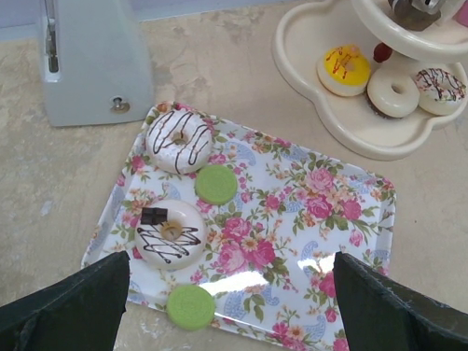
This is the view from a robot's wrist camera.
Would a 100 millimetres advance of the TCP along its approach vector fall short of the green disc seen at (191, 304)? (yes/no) No
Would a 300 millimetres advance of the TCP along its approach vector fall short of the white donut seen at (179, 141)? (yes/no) No
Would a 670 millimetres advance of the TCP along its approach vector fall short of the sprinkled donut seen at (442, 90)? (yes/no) No
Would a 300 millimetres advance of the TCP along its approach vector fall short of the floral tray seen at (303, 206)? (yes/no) No
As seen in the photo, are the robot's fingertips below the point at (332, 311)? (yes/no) No
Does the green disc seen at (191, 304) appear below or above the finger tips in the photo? Below
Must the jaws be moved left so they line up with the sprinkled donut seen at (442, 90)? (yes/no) No
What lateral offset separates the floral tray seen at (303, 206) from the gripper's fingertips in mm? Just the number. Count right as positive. +69
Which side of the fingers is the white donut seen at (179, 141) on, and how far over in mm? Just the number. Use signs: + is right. -62
